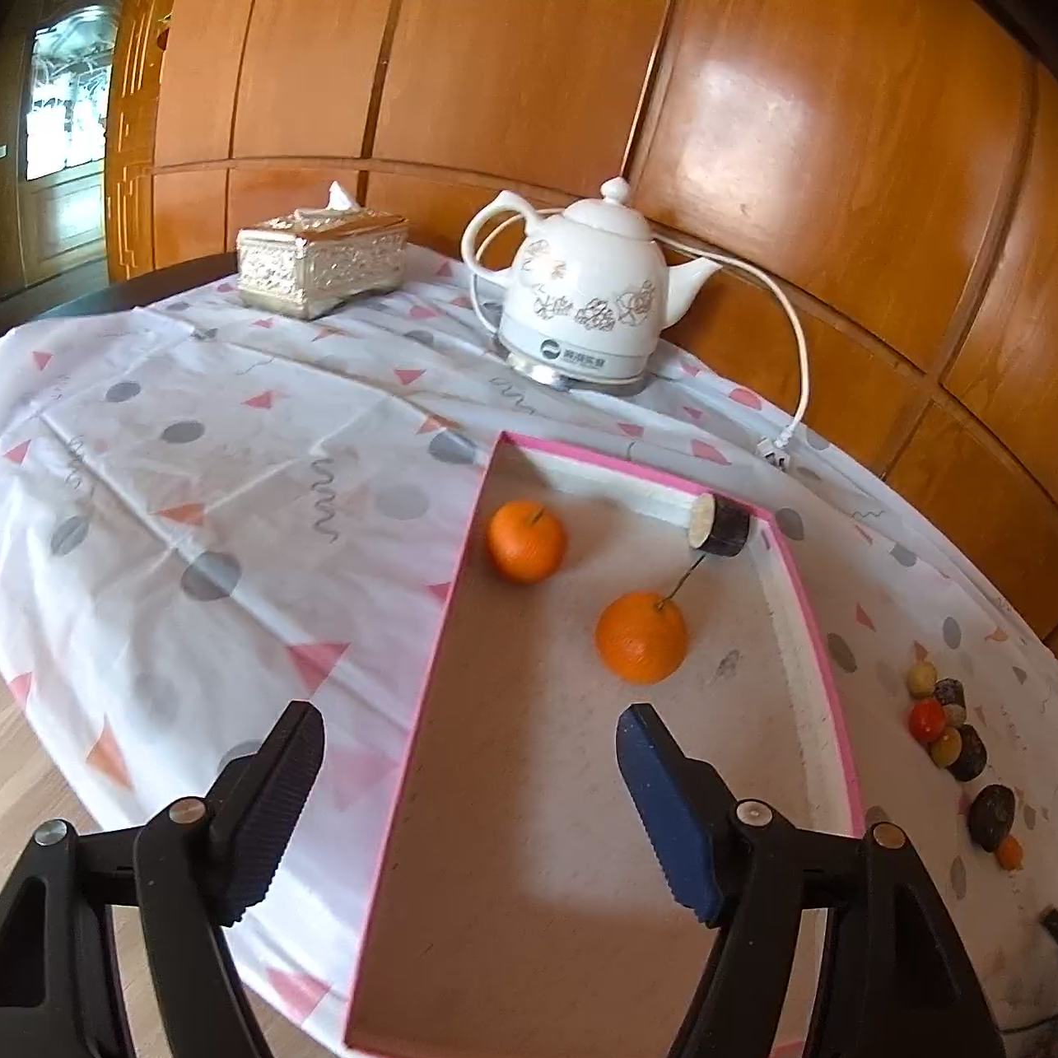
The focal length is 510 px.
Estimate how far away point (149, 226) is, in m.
0.855
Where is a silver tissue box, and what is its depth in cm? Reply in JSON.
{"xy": [305, 262], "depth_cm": 40.2}
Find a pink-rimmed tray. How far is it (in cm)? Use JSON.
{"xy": [524, 934], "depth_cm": 13.5}
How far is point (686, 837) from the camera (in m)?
0.068
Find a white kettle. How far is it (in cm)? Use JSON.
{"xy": [594, 291], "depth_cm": 35.3}
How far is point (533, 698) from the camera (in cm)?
19.9
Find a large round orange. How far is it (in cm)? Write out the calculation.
Position in the image: (524, 537)
Edge pixels: (495, 511), (555, 571)
Span in the image = √((555 − 495)² + (571 − 511)²) = 85 px
Real span ≈ 3.8 cm
Depth = focal length × real span ÷ span in the image = 510 × 3.8 ÷ 85 = 22.8 cm
